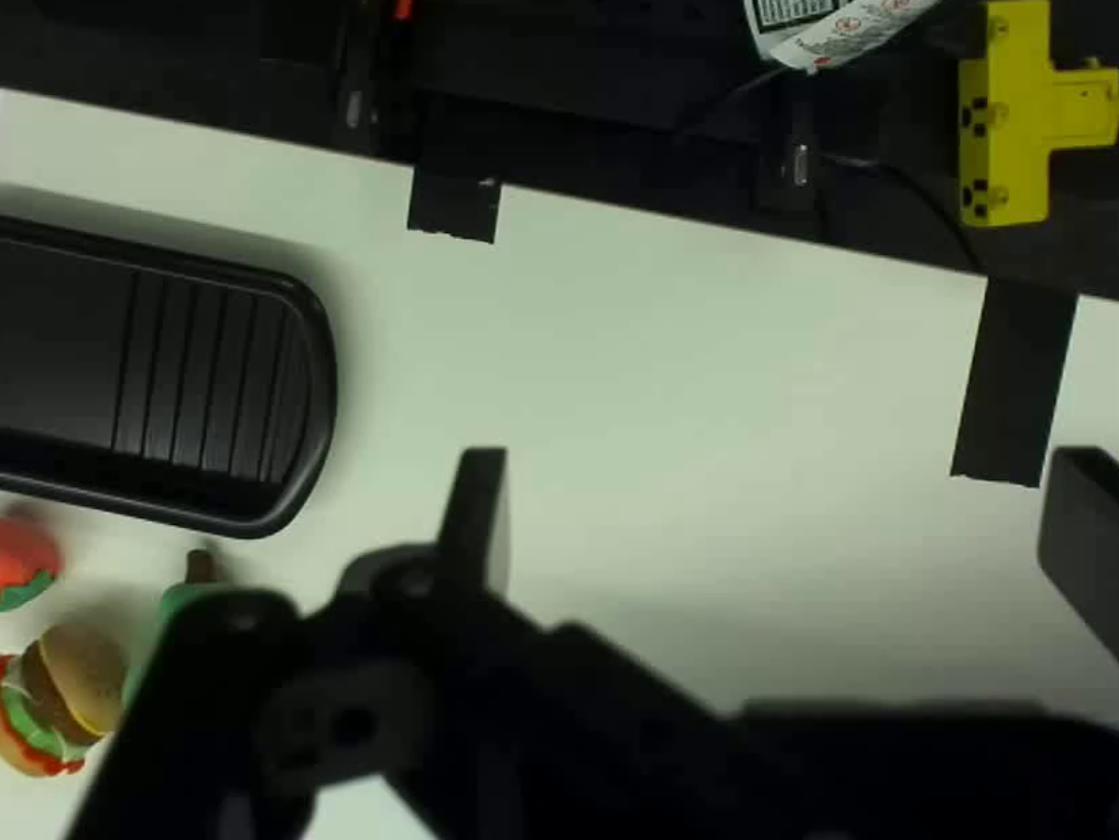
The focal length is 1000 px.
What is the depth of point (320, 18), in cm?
53.2
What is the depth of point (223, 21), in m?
0.535
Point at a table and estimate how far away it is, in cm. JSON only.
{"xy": [780, 513], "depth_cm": 57.3}
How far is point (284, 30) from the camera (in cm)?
53.5
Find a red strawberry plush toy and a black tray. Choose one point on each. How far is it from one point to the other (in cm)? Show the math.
Red strawberry plush toy: pixel (4, 565), depth ≈ 55.4 cm
Black tray: pixel (113, 365), depth ≈ 57.7 cm
Difference across the image ≈ 12.1 cm
Depth difference = 57.7 − 55.4 = 2.3 cm
Straight-line distance = √(difference across the image² + depth difference²) = √(12.1² + 2.3²) = 12.3 cm
